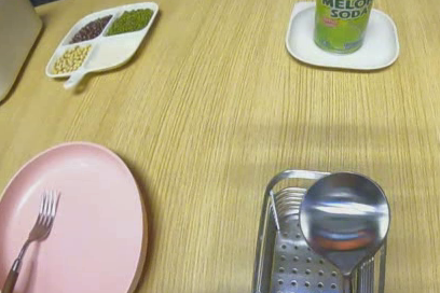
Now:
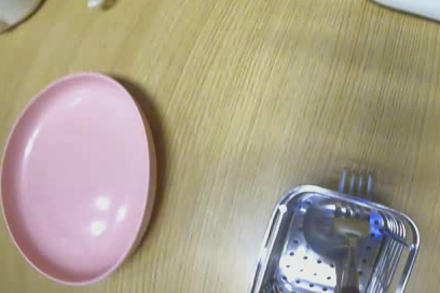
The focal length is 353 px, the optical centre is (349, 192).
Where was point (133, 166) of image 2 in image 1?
[123, 219]
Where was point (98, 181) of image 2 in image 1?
[87, 240]
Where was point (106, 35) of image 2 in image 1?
[82, 115]
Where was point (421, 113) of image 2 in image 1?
[362, 141]
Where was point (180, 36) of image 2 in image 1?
[151, 109]
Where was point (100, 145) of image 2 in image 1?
[90, 205]
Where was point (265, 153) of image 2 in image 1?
[241, 192]
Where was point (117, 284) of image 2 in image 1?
out of view
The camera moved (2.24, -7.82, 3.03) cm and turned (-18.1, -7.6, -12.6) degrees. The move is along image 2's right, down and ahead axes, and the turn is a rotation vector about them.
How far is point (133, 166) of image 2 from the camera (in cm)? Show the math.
Same point in image 1: (123, 219)
Lens distortion: too large to triangulate
Depth by eye: about 25.7 cm
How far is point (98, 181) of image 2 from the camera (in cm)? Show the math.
Same point in image 1: (87, 240)
Lens distortion: too large to triangulate
Depth by eye: about 25.9 cm
